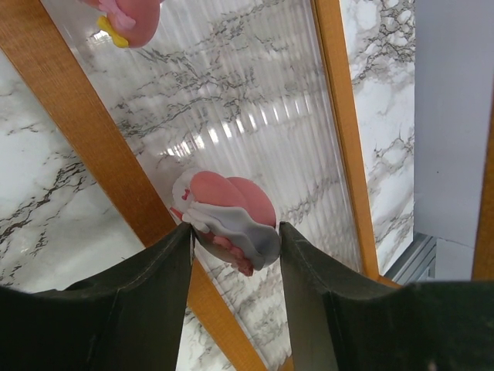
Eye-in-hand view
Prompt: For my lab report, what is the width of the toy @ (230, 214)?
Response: approximately 36 millimetres

